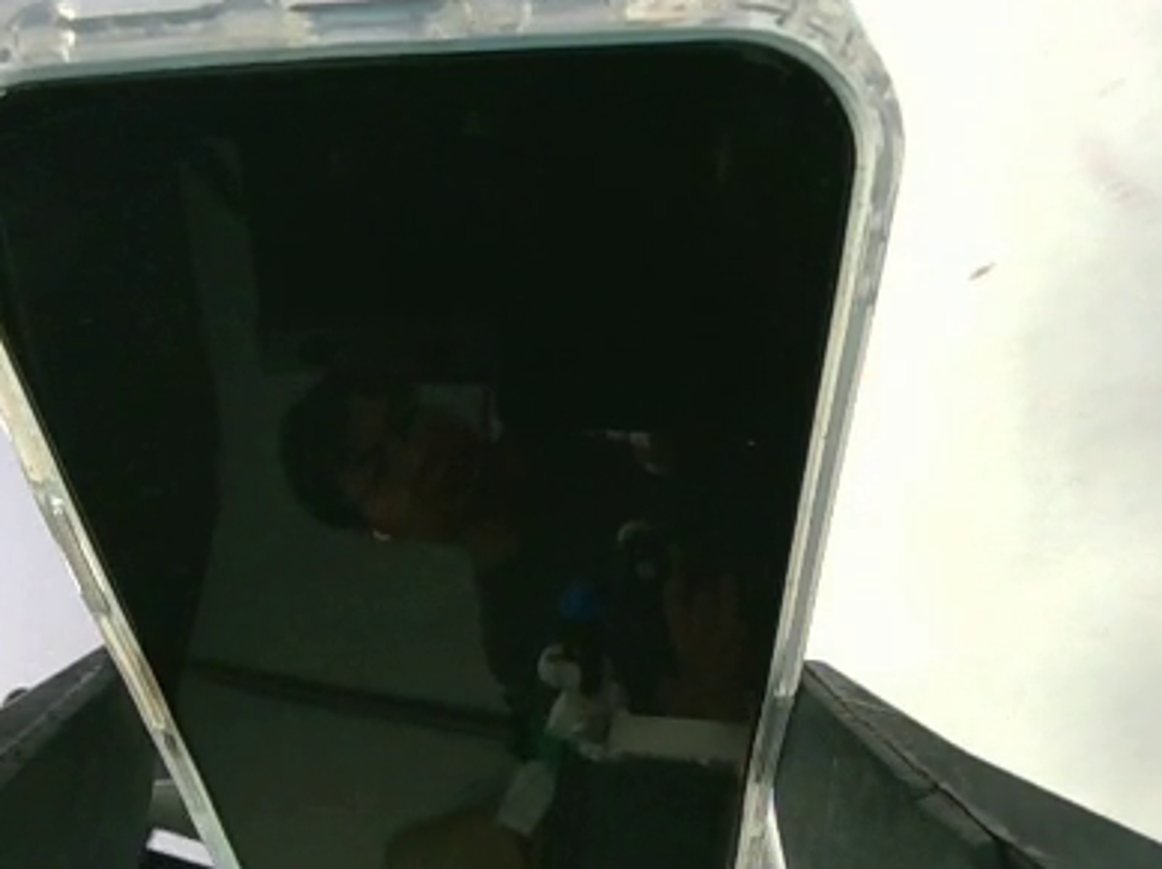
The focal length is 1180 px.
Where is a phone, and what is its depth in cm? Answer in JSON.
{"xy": [410, 312], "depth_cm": 9.3}
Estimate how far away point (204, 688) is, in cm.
13.0
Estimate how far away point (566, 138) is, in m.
0.08
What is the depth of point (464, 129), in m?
0.08
